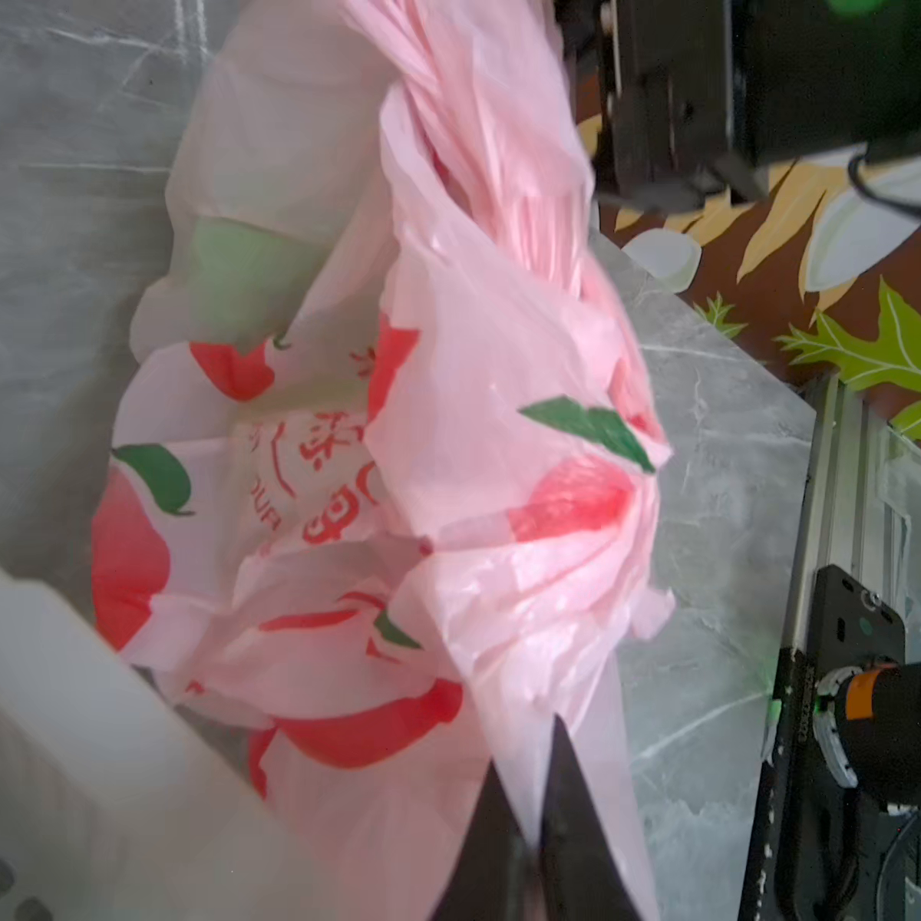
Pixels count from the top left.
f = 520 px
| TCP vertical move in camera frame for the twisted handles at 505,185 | up |
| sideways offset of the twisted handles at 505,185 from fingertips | 0.6 centimetres to the left |
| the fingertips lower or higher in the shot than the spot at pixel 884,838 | higher |
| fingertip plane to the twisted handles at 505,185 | 7.1 centimetres |
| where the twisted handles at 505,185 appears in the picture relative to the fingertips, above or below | above |
